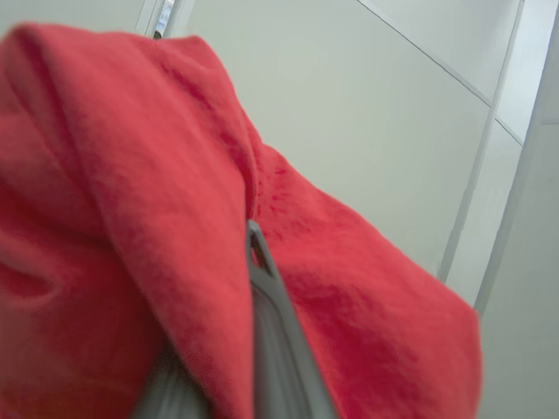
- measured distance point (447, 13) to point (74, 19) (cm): 95
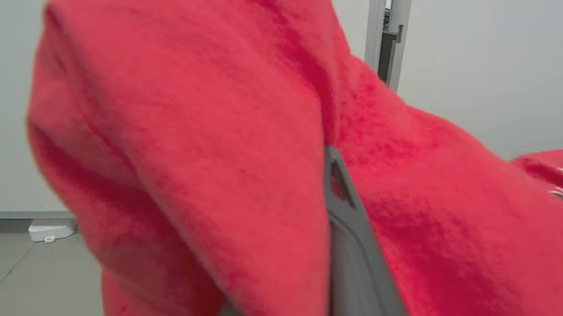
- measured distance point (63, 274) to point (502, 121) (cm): 100
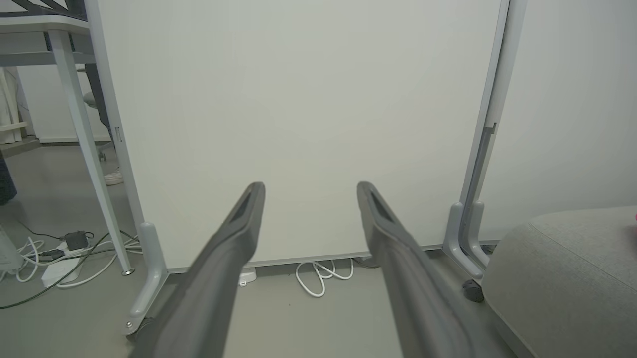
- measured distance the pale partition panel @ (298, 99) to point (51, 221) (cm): 150
